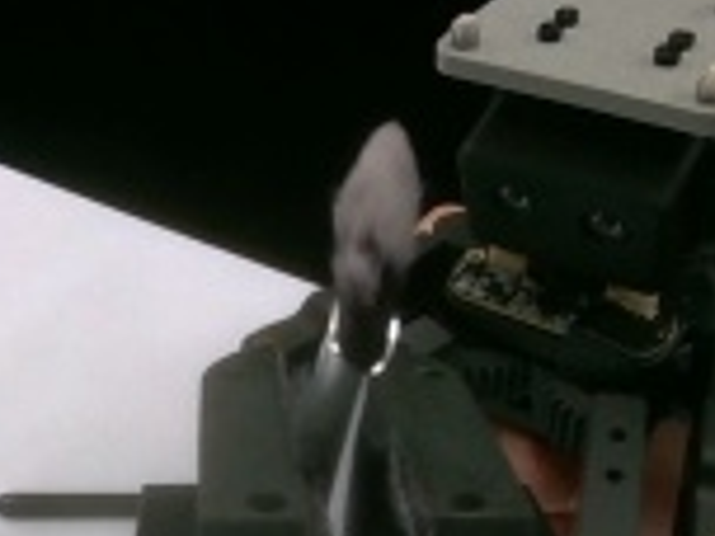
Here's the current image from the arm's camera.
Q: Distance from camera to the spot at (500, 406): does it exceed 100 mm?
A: Yes.
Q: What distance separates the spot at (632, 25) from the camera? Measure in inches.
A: Roughly 8.4 in.
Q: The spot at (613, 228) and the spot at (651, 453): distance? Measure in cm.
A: Approximately 4.7 cm.
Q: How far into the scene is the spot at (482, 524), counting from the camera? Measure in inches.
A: Looks like 3.0 in.
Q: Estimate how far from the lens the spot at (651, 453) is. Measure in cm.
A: That's 21.8 cm.
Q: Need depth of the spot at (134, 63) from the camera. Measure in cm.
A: Somewhere near 102.3 cm.
